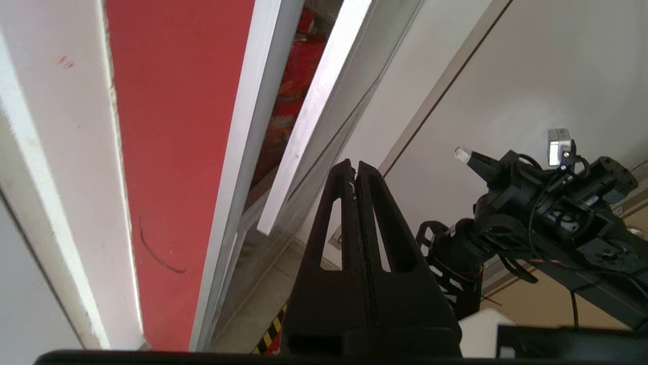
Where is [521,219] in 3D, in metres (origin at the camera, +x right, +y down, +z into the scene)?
(0.293, 0.049, 0.483)

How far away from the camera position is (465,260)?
1.893ft

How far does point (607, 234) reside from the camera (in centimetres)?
44.0

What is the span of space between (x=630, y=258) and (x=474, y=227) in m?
0.20

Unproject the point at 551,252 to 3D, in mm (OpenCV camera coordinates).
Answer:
(335, 98, 477)

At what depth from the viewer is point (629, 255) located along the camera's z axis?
44.4 centimetres

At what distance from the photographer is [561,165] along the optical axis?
0.43m

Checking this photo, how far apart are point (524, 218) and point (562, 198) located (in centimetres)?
5.5

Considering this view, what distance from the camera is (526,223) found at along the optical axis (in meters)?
0.48

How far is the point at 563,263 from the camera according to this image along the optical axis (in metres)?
0.48

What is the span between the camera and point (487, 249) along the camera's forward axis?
0.54 meters

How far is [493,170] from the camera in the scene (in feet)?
1.59

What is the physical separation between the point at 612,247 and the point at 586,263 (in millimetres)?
41

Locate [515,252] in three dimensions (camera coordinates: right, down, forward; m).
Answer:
(0.296, 0.102, 0.501)

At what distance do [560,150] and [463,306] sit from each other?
0.33m

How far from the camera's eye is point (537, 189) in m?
0.46
